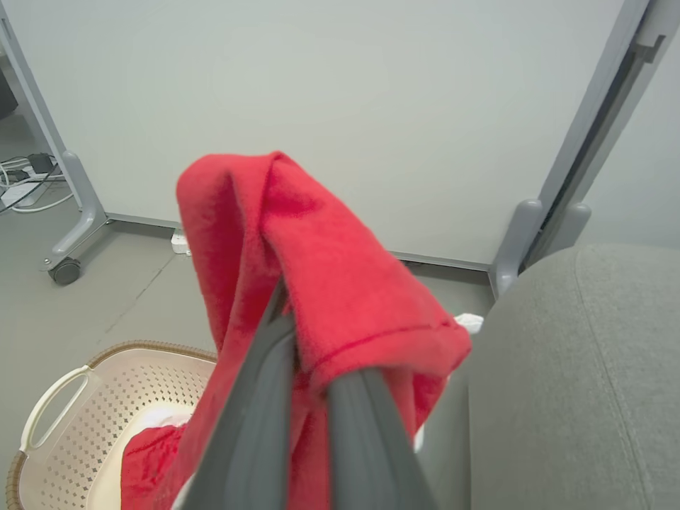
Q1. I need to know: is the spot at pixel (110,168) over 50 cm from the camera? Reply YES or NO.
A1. YES

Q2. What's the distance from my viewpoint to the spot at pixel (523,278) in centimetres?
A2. 43.0

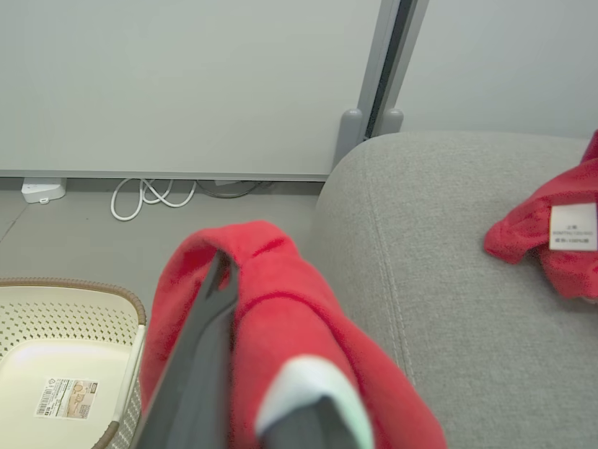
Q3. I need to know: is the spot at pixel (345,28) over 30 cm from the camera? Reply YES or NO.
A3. YES

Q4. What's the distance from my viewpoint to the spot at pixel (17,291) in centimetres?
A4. 45.5

